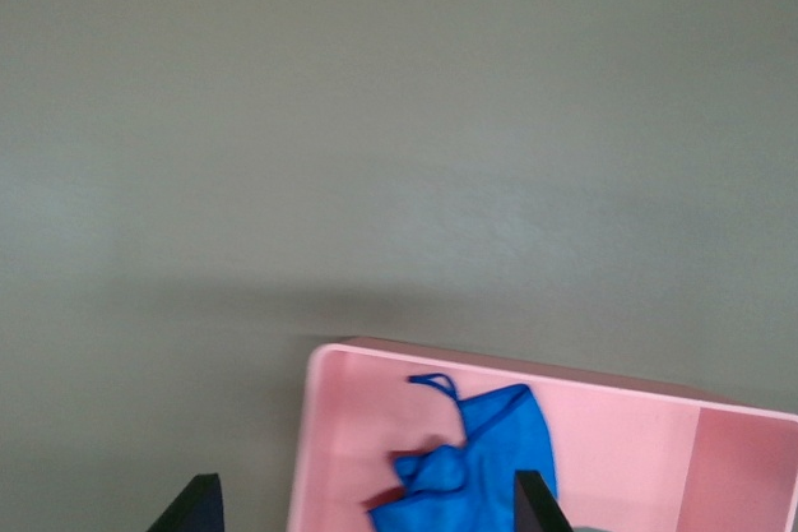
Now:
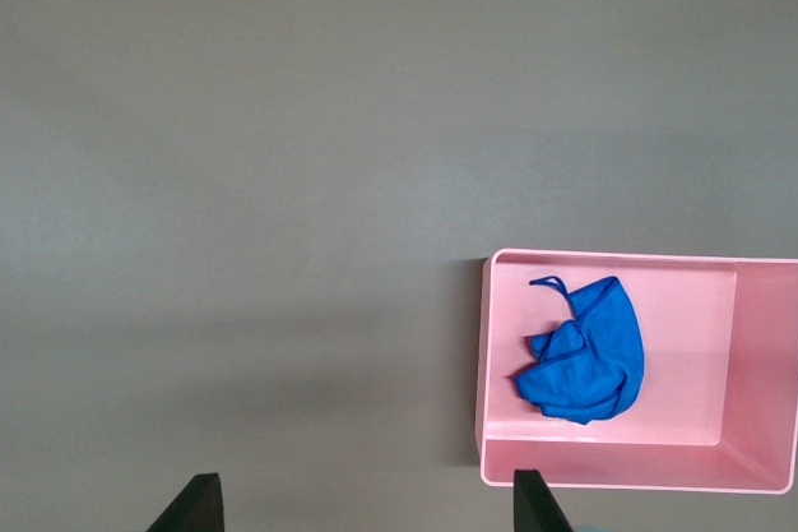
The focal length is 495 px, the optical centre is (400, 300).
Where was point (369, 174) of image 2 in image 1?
[201, 202]
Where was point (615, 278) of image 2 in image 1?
[526, 388]
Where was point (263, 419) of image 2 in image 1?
[28, 516]
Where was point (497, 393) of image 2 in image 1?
[350, 522]
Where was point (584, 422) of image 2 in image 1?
out of view
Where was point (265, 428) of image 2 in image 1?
[31, 529]
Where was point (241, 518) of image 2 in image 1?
out of view
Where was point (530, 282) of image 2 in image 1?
[409, 378]
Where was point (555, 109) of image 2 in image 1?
[468, 141]
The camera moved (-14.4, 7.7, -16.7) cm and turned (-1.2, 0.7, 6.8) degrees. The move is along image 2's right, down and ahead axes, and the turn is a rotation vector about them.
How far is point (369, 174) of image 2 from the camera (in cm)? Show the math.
Match in image 1: (201, 202)
Lens distortion: small
With the camera's turn undone = (201, 202) rotated by (1.2, -0.7, -6.8) degrees = (182, 216)
Parallax in x = 182 − 369 = -187 px
Pixels from centre = 182 − 400 = -218 px
Depth = (focal length × move right − pixels from centre × move ahead) / parallax = (495 × (-14.4) − (-218) × (-16.7)) / (-187) = (-7128 − 3640.6) / (-187) = -10768.6 / (-187) = 57.6 cm
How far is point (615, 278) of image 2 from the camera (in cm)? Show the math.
Match in image 1: (526, 388)
Lens distortion: small
With the camera's turn undone = (526, 388) rotated by (1.2, -0.7, -6.8) degrees = (528, 362)
Parallax in x = 528 − 615 = -87 px
Pixels from centre = 528 − 400 = 128 px
Depth = (focal length × move right − pixels from centre × move ahead) / parallax = (495 × (-14.4) − 128 × (-16.7)) / (-87) = (-7128 − (-2137.6)) / (-87) = -4990.4 / (-87) = 57.4 cm
